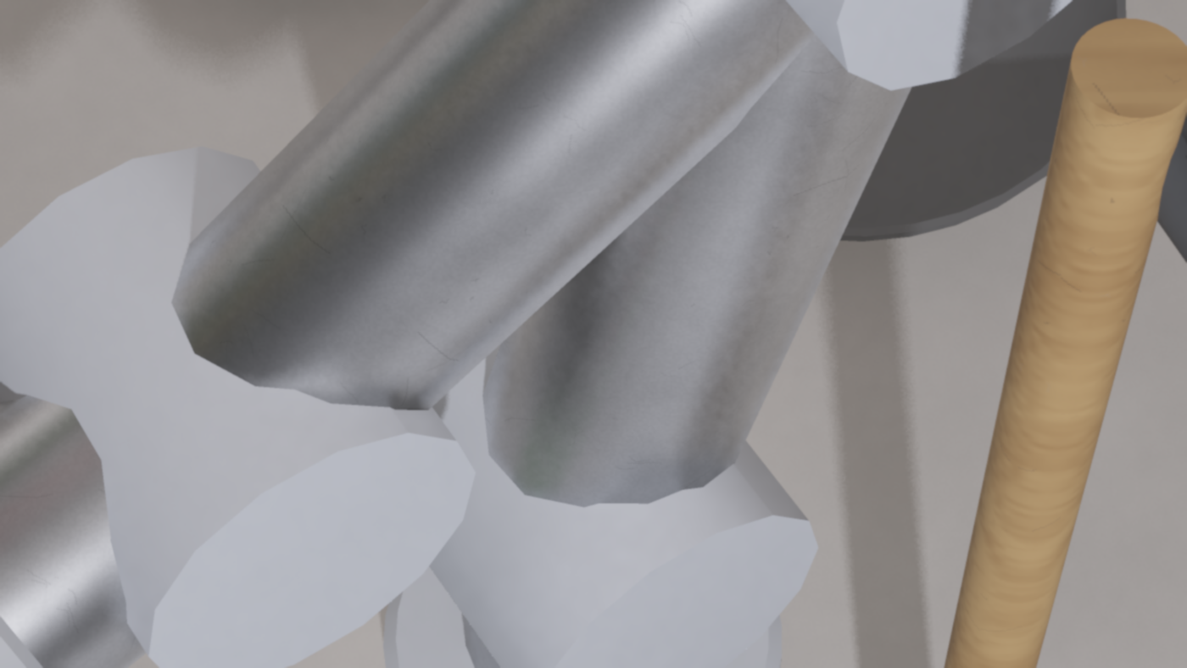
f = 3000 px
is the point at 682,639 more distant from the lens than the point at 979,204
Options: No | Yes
No
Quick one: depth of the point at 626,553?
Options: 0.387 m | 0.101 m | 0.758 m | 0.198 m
0.758 m
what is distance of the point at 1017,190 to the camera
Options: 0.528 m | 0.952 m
0.952 m
